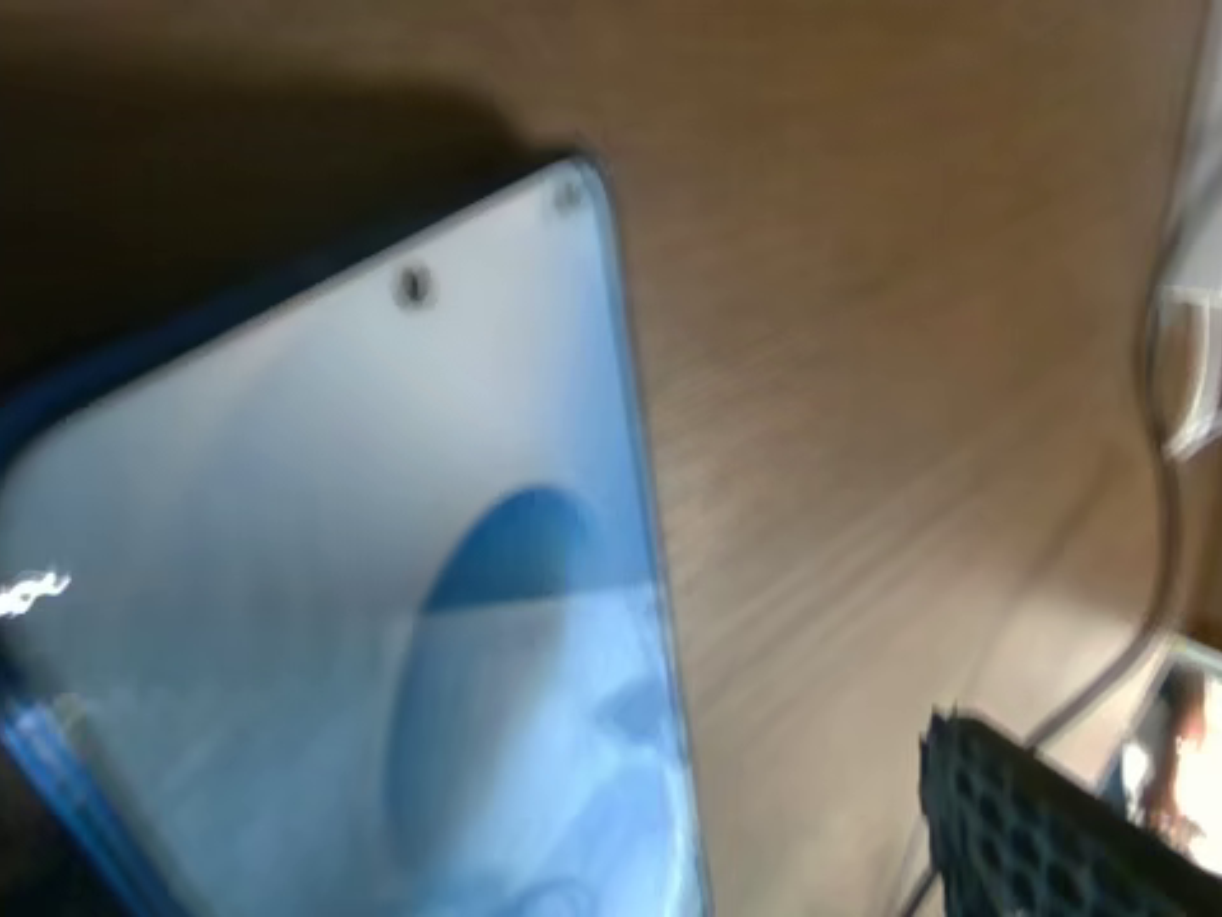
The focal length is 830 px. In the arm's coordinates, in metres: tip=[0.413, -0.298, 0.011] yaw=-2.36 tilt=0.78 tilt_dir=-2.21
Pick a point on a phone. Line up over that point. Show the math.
Phone: at (291, 548)
Where the gripper would land: (524, 664)
Error right in the picture ≈ -0.028 m
Error up in the picture ≈ 0.027 m
Picture right, in the arm's axes = (cos(yaw), sin(yaw)) = (cos(-2.36), sin(-2.36)) = (-0.710, -0.704)
Picture up, in the arm's axes = (-sin(yaw), cos(yaw)) = (0.704, -0.710)
Move = error right × picture right + error up × picture up = -0.028 × (-0.710, -0.704) + 0.027 × (0.704, -0.710) = (0.039, 0.001) m
New position = tip + move = (0.413, -0.298) + (0.039, 0.001) = (0.452, -0.297) m
Distance to move = √(0.039² + 0.001²) = 0.039 m
Already lined up (within 0.02 m)? 0.039 ≥ 0.02, so no
